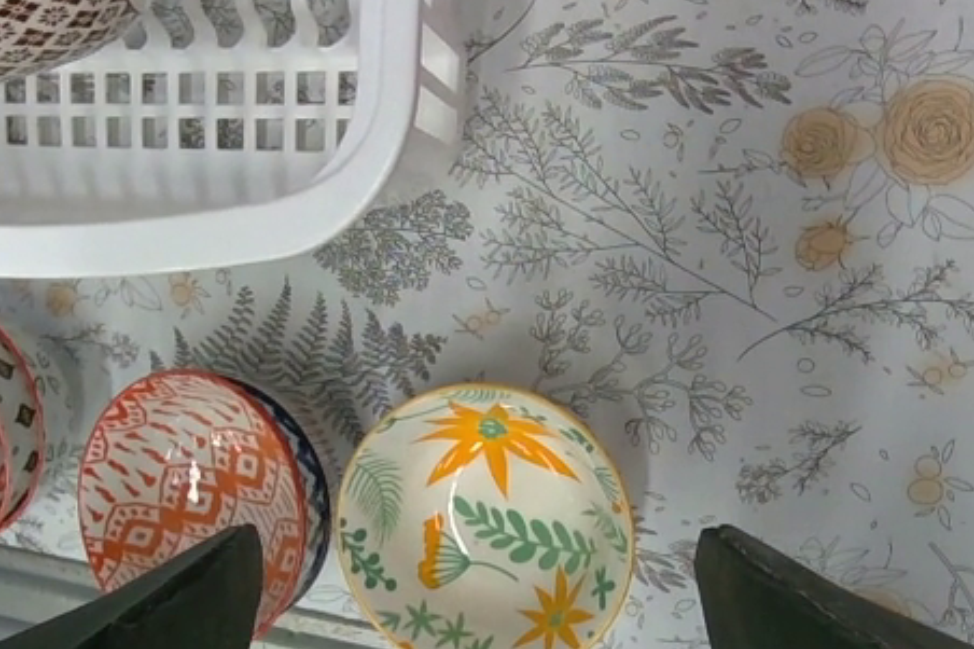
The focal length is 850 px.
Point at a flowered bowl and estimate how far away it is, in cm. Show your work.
Location: (485, 537)
Edge pixels: (337, 533), (632, 533)
Apparent span = 632 − 337 = 295 px
Actual span ≈ 12.2 cm
Distance = focal length × actual span / apparent span = 850 × 12.2 / 295 = 35.2 cm
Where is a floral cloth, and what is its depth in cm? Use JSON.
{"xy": [755, 214], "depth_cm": 34.1}
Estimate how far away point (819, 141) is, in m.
0.330
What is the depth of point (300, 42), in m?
0.368
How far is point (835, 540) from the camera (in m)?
0.353
